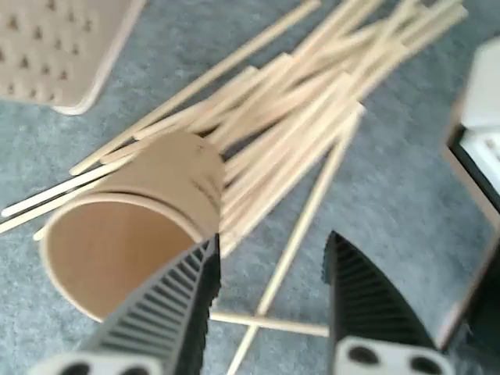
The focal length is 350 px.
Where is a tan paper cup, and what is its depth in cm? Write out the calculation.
Position in the image: (106, 240)
Endpoints: (55, 284), (219, 157)
Apparent span = sqrt((219 - 55)^2 + (284 - 157)^2) = 207 px
Physical span ≈ 10.8 cm
Distance from the camera = focal length * physical span / apparent span = 350 * 10.8 / 207 = 18.3 cm
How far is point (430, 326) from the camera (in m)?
0.23
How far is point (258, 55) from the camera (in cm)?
21.9
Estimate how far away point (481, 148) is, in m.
0.20
